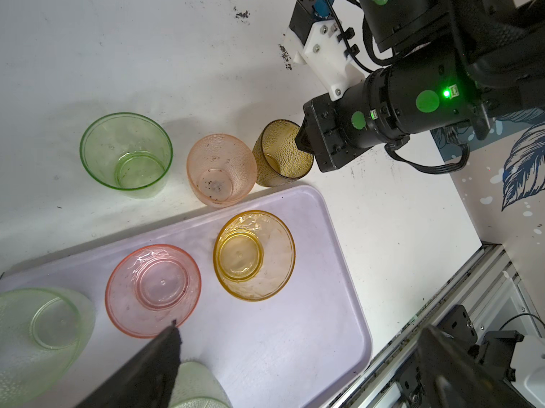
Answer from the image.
Q1. Please report the left/right offset of the peach tumbler at pixel x=221, y=169 from the gripper. [m] Tell me briefly.
A1. About 0.103m to the left, I think.

Q2. Looking at this photo, what's the depth of the peach tumbler at pixel x=221, y=169? [m] Tell me briefly.
A2. Close to 0.338m.

